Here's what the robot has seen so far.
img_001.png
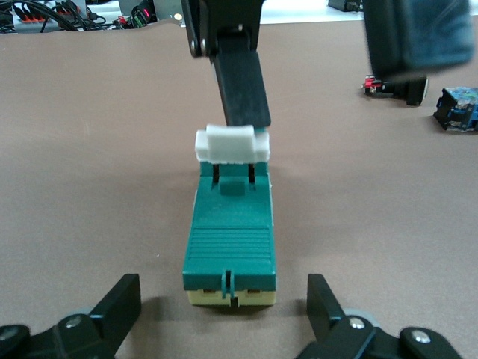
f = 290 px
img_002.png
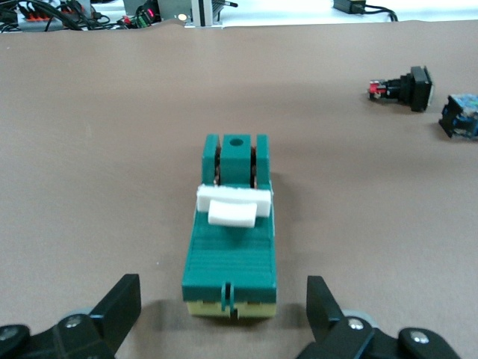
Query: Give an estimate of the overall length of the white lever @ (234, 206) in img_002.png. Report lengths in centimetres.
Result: 4.1 centimeters.
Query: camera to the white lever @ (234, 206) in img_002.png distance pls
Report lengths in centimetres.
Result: 15.5 centimeters.
